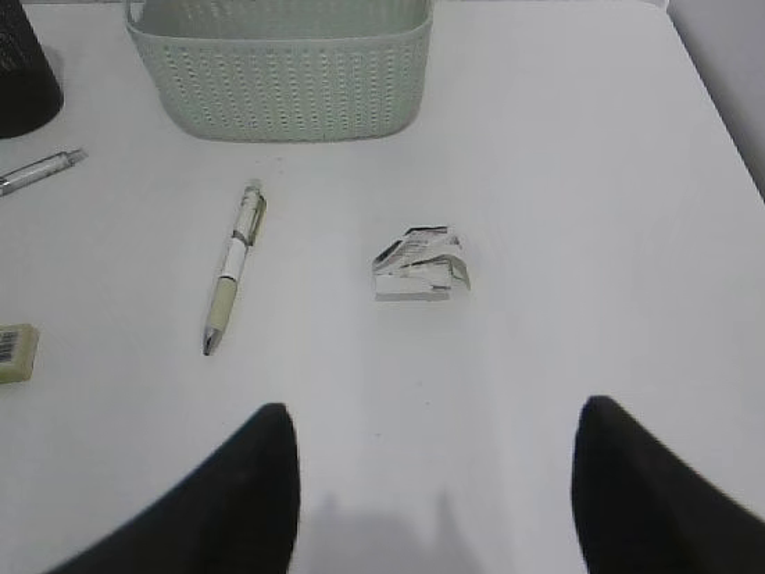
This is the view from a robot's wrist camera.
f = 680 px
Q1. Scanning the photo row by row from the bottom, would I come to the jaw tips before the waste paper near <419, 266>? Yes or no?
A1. Yes

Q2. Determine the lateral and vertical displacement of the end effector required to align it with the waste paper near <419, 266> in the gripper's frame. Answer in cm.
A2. Left by 0.7cm, down by 7.9cm

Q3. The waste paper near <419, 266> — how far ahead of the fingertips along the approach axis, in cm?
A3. 29.8cm

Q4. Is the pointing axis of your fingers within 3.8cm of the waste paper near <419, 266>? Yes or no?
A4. No

